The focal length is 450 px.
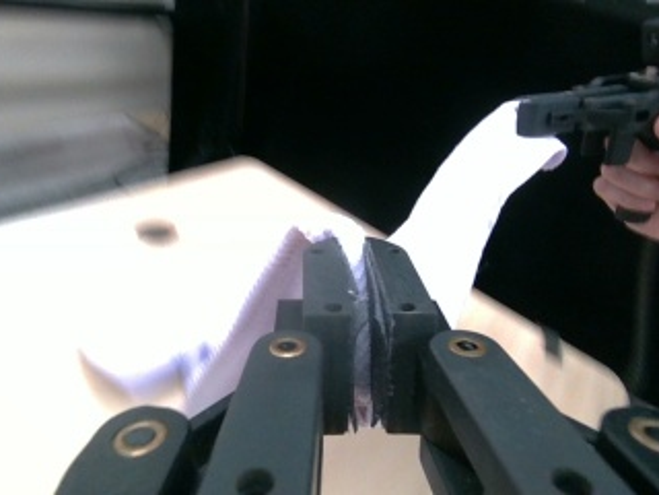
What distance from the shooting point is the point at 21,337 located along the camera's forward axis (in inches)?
13.89

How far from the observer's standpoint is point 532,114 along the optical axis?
0.316 meters

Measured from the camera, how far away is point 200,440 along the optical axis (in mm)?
61

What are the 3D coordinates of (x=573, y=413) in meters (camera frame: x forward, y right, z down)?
(0.461, 0.246, 0.168)

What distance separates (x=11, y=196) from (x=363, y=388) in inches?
70.01

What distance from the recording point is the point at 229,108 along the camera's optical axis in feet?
4.640

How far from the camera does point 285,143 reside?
4.470 feet

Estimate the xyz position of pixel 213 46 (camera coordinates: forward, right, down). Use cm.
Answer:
(129.1, -34.2, -58.8)

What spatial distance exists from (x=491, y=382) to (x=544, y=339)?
1.807 ft

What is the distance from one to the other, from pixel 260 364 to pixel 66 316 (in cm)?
38.9

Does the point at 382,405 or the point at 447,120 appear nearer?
the point at 382,405

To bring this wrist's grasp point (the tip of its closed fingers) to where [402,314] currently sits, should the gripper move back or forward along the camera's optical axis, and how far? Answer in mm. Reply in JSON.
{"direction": "back", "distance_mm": 36}

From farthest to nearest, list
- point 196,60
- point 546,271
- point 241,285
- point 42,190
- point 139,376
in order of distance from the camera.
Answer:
1. point 42,190
2. point 196,60
3. point 546,271
4. point 241,285
5. point 139,376

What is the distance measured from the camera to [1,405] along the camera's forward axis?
1.001 feet

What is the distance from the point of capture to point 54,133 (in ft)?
5.992

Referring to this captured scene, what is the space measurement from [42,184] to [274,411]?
186.6cm

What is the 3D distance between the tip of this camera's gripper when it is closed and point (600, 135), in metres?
0.327

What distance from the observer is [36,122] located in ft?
4.672

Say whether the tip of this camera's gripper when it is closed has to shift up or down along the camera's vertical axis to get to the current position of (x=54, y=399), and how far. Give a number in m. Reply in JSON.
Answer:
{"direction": "down", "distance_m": 0.105}

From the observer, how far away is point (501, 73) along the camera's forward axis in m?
0.928

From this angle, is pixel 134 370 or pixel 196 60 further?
pixel 196 60

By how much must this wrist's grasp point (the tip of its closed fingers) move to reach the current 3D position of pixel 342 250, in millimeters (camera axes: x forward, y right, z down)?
(-6, -1, -7)

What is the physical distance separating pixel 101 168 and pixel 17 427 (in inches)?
68.11

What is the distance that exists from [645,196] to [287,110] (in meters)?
1.087

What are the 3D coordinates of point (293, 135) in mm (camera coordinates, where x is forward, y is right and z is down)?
(1333, -110, -335)

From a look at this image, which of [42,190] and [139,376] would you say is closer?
[139,376]

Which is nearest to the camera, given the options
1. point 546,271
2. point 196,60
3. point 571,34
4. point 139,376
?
point 139,376
